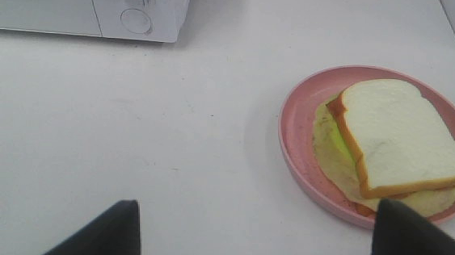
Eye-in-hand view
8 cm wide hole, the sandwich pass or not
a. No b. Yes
a. No
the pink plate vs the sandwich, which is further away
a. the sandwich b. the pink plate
b. the pink plate
